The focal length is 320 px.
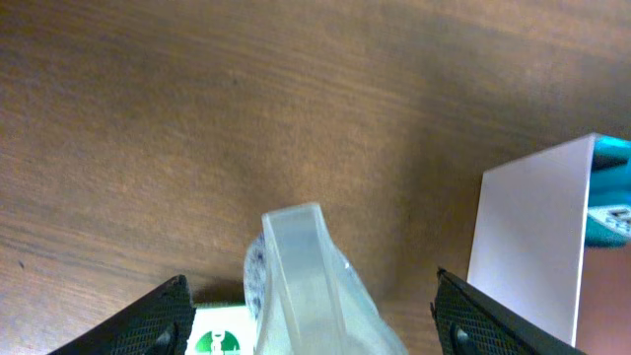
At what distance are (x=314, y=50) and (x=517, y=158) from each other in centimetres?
18.1

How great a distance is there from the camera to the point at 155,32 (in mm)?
257

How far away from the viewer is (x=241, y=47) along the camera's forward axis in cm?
25.6

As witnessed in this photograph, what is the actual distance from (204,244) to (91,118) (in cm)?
13.0

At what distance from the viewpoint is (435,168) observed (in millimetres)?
244

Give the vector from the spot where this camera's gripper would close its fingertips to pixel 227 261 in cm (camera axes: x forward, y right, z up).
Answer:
(12.9, -6.1, -2.5)

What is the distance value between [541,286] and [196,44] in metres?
0.28

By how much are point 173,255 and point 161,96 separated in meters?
0.12

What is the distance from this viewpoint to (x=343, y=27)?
0.867ft

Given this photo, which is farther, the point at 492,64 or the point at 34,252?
the point at 492,64

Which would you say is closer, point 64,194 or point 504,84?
point 64,194

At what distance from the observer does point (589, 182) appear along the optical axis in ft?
0.49

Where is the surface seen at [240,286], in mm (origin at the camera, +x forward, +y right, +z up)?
(221, -53, -75)

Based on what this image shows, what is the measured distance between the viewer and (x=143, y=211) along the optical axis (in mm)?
228

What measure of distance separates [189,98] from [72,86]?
0.09 metres

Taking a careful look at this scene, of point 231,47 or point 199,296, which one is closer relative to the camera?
point 199,296

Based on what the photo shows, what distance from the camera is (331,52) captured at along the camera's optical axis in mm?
259

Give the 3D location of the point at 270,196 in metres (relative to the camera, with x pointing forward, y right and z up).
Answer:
(0.234, -0.033, -0.013)

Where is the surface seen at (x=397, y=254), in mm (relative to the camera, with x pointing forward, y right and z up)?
(230, 59, -55)

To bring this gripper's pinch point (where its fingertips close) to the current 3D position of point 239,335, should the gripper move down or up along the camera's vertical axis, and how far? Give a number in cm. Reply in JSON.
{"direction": "down", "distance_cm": 6.1}

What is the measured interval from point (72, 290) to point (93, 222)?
0.154 feet

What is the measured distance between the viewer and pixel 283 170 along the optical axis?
9.37 inches

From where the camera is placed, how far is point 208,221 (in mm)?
229

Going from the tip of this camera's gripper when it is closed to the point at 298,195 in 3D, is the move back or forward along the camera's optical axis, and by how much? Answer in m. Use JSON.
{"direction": "forward", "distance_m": 0.140}

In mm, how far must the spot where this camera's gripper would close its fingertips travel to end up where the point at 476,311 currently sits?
44
